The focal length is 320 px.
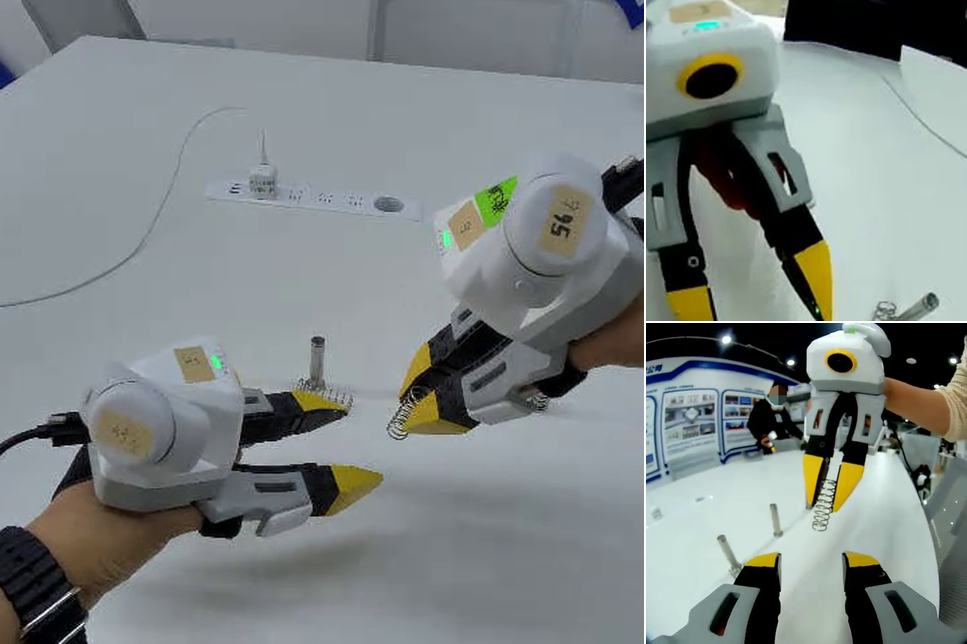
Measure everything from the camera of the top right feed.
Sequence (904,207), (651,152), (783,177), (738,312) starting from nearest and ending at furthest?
(651,152), (783,177), (738,312), (904,207)

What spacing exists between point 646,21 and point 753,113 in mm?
77

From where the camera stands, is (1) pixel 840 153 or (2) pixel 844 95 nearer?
(1) pixel 840 153

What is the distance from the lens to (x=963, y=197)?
1.127 feet

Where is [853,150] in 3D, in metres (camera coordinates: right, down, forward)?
(0.053, -0.012, 0.358)

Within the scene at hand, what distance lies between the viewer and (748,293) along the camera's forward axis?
21.6cm

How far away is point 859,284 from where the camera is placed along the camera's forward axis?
23.8 cm

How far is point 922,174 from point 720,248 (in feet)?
0.791

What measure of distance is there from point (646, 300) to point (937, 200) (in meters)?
0.303

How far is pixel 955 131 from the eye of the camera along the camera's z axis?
1.475 ft

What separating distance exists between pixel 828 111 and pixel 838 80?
0.320 ft

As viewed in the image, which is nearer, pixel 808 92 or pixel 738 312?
pixel 738 312

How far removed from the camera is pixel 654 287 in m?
0.204

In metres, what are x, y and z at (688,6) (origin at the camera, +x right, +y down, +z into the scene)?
(-0.049, -0.071, 0.122)

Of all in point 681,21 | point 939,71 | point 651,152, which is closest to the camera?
point 681,21

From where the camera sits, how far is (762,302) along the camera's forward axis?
0.696 feet

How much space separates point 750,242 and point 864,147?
0.183 meters

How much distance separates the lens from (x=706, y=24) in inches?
4.56

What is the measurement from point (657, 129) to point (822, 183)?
193 millimetres

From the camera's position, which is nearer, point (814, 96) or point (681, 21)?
point (681, 21)

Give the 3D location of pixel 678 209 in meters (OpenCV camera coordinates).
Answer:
(-0.063, 0.022, 0.145)

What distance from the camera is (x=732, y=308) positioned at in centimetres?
20.4

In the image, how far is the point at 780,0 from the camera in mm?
3299
